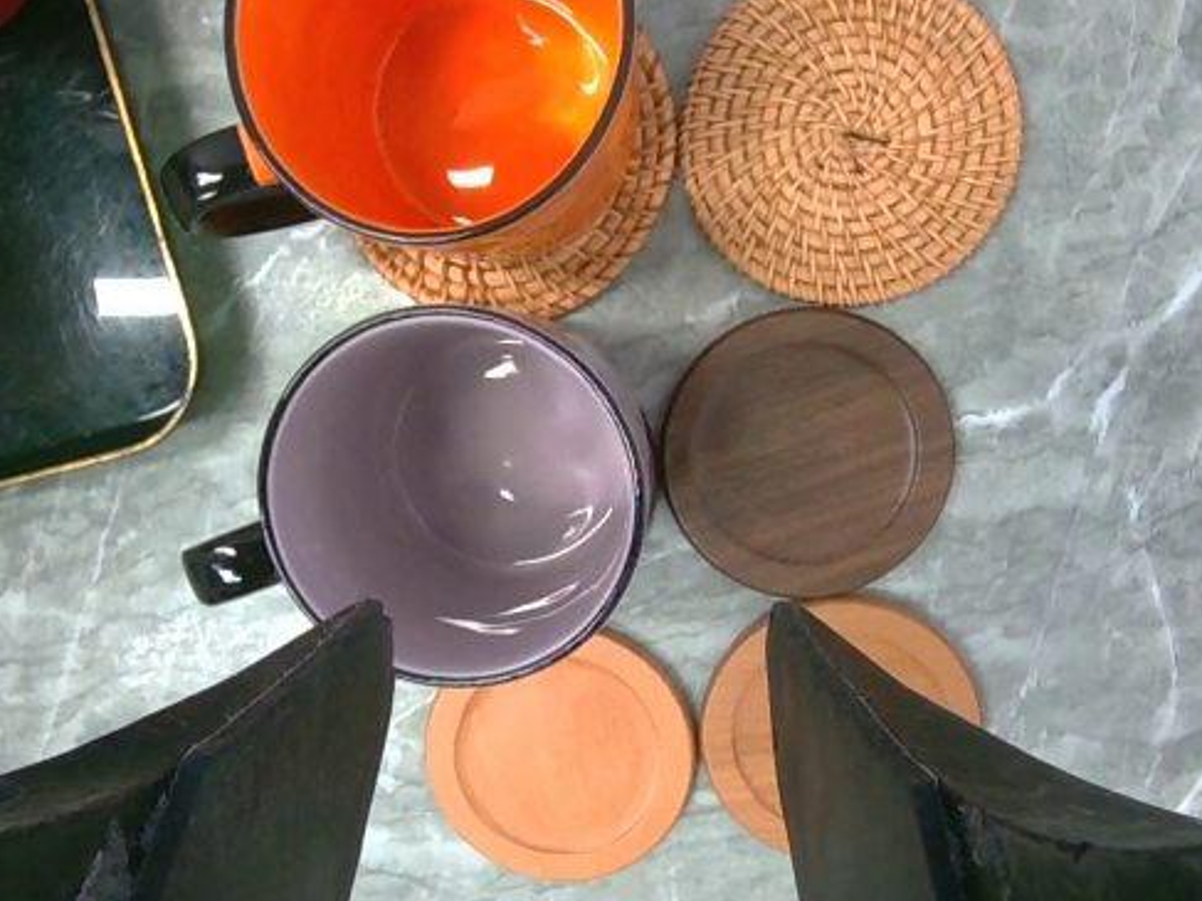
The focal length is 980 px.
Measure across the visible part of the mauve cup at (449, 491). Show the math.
True span ≈ 8.9 cm
Opposite edges: (270, 421), (635, 565)
Span in pixels = √((635 − 270)² + (565 − 421)²) = 392 px
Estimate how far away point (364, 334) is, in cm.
21.5
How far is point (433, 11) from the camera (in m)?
0.273
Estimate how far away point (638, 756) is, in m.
0.319
